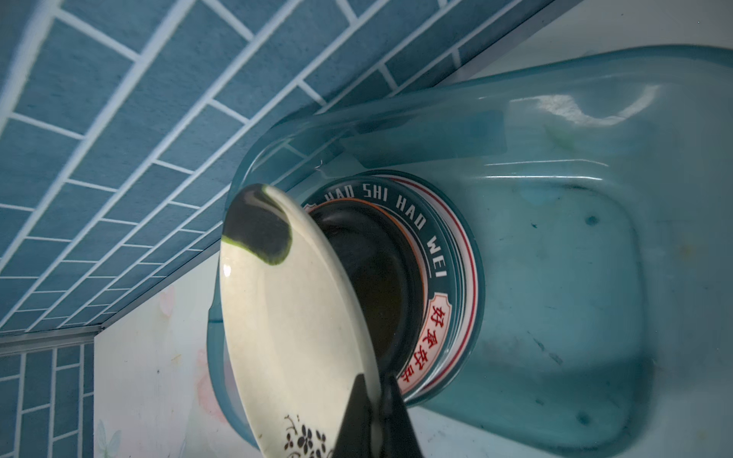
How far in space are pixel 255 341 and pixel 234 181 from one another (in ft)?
0.500

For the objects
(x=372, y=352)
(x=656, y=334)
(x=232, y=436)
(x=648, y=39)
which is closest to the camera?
(x=372, y=352)

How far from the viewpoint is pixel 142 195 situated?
0.941 feet

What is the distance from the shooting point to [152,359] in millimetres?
450

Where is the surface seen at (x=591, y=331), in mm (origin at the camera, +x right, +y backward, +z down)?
(154, -180, 60)

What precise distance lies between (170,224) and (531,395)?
1.462 ft

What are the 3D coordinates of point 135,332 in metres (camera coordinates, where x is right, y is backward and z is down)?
(-0.452, -0.491, 0.167)

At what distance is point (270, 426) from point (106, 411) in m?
0.624

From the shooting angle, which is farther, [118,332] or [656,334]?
[118,332]

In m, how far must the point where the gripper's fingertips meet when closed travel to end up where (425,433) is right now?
0.177

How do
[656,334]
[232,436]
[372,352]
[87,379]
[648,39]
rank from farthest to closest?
1. [87,379]
2. [232,436]
3. [648,39]
4. [656,334]
5. [372,352]

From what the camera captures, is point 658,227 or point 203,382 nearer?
point 658,227

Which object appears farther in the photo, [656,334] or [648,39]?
[648,39]

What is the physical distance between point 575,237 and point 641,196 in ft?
0.147

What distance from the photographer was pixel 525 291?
202 mm

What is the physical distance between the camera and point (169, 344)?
1.414 ft

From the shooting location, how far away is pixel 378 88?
0.261 metres

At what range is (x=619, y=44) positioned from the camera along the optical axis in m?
0.193

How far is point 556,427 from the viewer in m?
0.183

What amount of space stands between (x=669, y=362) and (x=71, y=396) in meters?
0.960

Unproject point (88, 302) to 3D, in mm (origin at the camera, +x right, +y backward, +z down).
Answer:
(-539, -488, 113)

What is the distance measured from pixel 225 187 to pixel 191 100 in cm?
12.4

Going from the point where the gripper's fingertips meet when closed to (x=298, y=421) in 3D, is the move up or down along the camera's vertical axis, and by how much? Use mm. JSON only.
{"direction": "down", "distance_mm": 48}

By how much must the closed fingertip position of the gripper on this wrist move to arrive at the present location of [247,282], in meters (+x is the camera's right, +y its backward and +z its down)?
(-0.080, -0.074, -0.024)

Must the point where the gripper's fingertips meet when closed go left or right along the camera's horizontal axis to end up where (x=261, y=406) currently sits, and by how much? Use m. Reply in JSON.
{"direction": "left", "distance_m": 0.070}

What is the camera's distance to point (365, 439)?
2.55 inches

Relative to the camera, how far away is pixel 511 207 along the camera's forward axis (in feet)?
0.700
